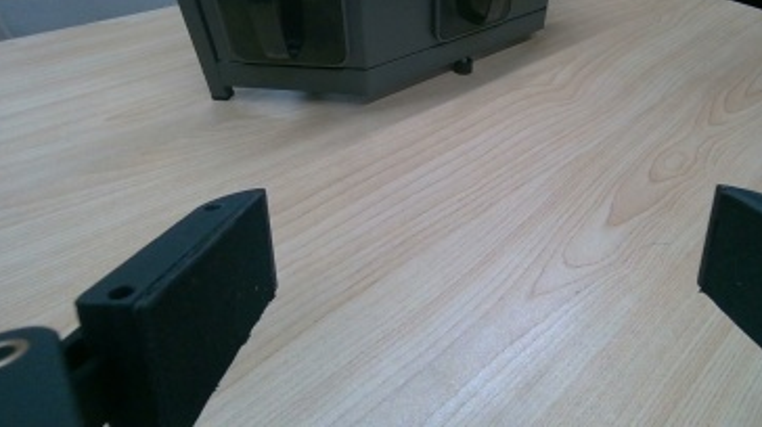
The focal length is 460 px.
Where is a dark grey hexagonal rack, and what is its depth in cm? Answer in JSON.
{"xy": [359, 9], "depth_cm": 32.5}
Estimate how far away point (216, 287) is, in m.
0.072
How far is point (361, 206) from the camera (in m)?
0.296
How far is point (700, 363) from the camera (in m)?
0.223
